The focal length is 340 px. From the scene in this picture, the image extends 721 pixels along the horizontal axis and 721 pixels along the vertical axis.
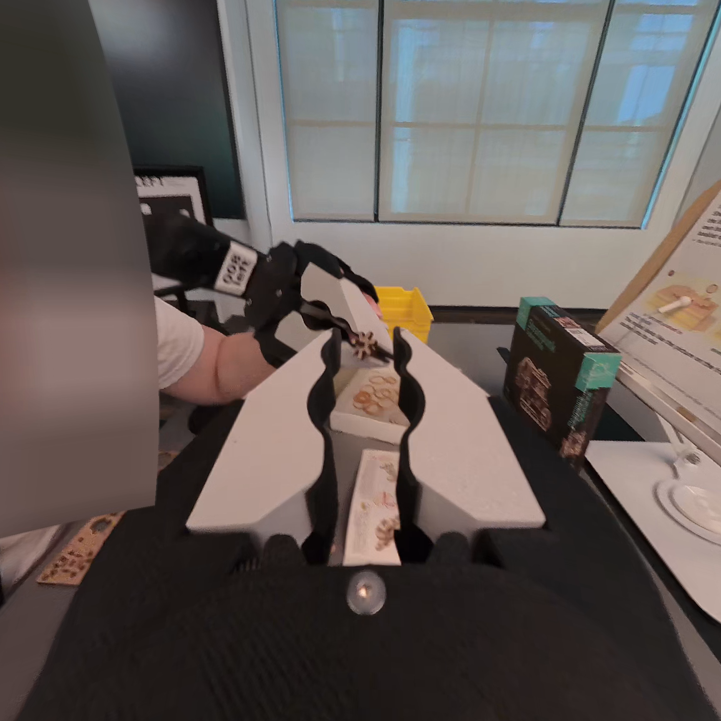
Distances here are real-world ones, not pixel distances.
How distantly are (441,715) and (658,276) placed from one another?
488mm

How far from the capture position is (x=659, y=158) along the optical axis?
2554 mm

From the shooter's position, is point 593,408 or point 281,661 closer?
point 281,661

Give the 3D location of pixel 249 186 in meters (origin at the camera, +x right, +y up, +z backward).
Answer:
(-0.865, 1.359, -2.646)

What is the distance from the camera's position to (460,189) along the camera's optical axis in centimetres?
273.2

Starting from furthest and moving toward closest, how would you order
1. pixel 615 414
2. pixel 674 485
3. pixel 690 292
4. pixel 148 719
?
pixel 615 414, pixel 674 485, pixel 690 292, pixel 148 719

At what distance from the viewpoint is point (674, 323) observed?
33.3cm

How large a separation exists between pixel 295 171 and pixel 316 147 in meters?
0.25

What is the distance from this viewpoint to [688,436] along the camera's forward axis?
10.88 inches

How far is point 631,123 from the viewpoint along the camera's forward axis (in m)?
2.47

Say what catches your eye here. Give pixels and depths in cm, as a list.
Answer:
- gear [364,342]: 19.3 cm
- perforated wooden sheet [79,552]: 33.1 cm
- booklet [374,504]: 36.0 cm
- propped instruction board [708,339]: 29.8 cm

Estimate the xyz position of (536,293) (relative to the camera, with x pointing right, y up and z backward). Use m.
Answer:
(1.595, 0.605, -2.983)

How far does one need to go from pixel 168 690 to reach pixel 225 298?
3125mm

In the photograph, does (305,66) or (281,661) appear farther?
(305,66)

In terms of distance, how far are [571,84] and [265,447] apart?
3.46m

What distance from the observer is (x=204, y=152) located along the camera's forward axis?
1.32 metres

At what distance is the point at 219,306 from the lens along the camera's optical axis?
2861 mm

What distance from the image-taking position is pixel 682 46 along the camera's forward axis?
226.4 centimetres
